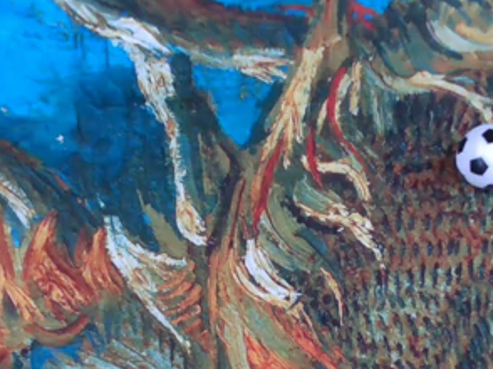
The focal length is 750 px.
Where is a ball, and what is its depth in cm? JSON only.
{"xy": [488, 148], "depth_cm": 41.9}
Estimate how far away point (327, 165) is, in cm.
44.8
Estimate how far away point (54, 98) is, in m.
0.444
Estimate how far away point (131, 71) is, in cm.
44.5
